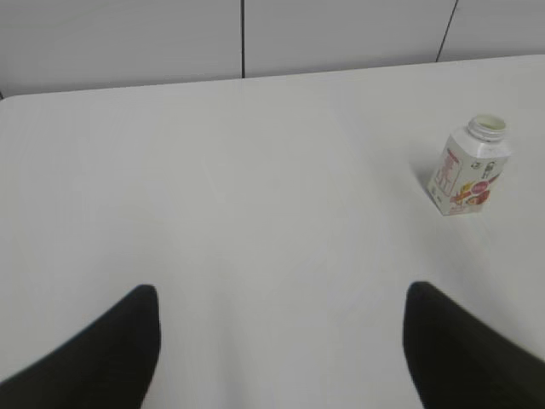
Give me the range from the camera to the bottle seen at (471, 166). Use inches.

18.0 in.

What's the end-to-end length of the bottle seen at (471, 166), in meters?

0.124 m.

